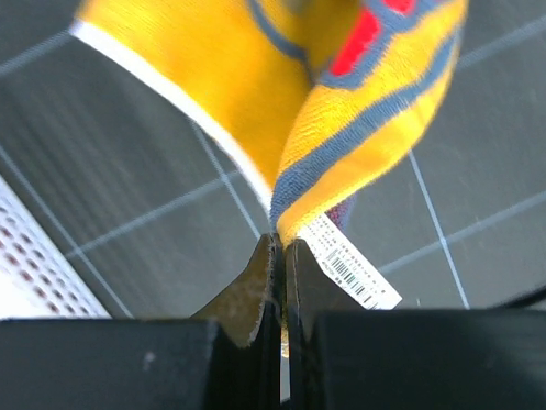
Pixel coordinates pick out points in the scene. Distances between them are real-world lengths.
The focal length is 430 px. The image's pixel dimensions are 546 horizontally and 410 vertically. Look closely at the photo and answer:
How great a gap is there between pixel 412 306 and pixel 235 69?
215mm

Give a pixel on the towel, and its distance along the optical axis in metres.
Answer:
[240,59], 0.182 metres

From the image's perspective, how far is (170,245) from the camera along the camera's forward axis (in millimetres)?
278

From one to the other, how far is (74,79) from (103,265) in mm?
116

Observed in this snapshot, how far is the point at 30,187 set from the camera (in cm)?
25.8

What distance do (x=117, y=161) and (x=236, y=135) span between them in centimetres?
10.3

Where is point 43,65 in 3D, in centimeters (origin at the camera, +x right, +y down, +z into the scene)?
(-12.2, -7.4, 23.2)

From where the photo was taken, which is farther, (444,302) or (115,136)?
(444,302)

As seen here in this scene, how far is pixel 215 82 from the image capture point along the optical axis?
181 mm

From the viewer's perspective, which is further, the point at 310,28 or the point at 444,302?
the point at 444,302

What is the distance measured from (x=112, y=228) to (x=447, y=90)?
21.9 cm

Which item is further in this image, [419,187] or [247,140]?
[419,187]

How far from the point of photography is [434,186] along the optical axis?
27.2cm

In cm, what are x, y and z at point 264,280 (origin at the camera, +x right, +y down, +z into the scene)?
(-0.2, 1.7, 10.0)

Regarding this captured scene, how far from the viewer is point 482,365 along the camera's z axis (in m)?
0.031

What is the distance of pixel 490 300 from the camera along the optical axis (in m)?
0.310

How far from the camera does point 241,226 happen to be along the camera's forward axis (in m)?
0.276

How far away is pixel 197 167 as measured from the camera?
259 millimetres
